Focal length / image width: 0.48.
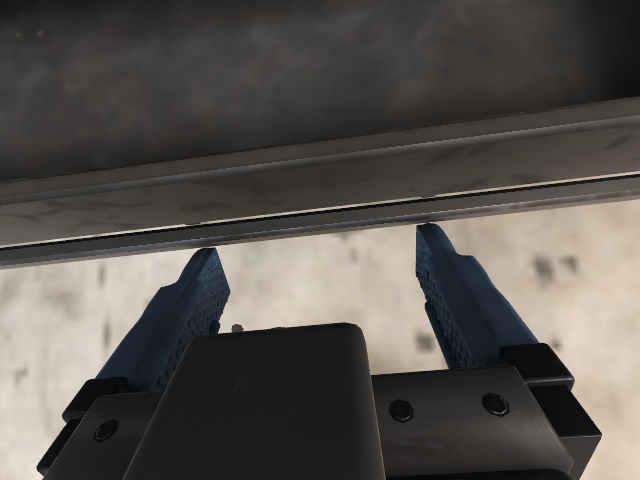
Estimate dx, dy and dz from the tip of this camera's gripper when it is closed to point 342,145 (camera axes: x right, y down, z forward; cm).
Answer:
(1.1, -4.9, -2.4)

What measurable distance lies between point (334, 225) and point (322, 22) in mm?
163

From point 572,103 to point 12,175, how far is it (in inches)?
14.46

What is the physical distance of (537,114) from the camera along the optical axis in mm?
128

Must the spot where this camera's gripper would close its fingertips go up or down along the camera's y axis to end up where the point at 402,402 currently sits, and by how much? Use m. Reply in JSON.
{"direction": "down", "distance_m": 0.022}

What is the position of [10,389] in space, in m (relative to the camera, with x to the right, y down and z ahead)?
(-0.734, 0.355, 0.759)

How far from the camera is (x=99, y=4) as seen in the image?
24.0 cm

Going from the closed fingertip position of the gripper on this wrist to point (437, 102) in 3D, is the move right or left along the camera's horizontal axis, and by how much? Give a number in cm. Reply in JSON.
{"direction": "right", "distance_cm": 7.5}

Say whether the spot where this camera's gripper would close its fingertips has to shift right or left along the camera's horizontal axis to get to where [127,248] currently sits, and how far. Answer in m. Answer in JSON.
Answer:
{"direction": "left", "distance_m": 0.087}

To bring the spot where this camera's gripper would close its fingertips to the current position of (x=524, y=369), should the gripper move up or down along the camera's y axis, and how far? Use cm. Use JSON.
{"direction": "down", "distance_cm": 2.1}

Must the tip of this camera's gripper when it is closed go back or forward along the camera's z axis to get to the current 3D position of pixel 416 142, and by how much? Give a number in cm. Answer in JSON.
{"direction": "back", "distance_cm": 2.7}

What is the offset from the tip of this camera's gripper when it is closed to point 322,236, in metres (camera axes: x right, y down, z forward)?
(0.007, -0.018, 0.595)

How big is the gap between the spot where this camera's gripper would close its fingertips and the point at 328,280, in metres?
0.582

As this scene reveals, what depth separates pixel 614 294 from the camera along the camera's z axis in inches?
26.48

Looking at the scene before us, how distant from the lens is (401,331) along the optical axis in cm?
70.0

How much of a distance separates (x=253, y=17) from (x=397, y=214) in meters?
0.187

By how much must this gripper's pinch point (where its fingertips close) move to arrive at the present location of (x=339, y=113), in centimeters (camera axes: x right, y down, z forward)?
(1.4, -9.1, 4.8)

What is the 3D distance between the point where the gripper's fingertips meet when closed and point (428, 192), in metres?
0.082

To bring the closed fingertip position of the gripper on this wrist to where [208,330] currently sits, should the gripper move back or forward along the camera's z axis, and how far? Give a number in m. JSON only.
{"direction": "back", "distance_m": 0.022}

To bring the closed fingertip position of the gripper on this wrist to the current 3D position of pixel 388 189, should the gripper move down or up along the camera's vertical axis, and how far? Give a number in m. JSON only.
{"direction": "up", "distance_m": 0.038}
